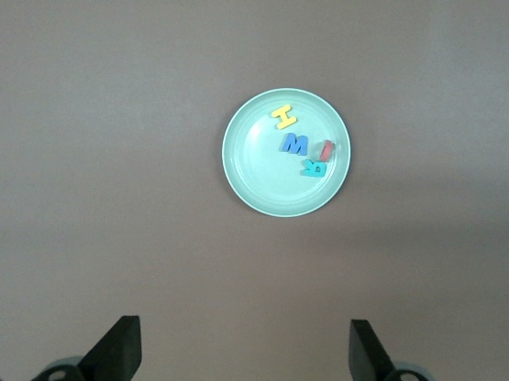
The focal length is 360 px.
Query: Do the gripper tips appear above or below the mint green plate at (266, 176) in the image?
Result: below
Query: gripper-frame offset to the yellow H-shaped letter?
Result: 3.2 centimeters to the right, 17.0 centimeters up and 41.3 centimeters forward
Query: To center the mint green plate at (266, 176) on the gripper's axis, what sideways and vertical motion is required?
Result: 0.7 centimeters to the right and 6.8 centimeters up
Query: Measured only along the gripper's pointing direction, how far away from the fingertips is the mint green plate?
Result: approximately 42.6 centimeters
